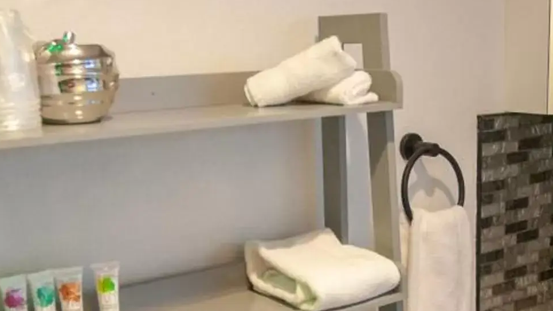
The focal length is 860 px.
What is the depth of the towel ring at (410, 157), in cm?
164.3
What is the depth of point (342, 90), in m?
1.301
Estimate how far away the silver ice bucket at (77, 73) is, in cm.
107.7
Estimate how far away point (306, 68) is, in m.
1.247
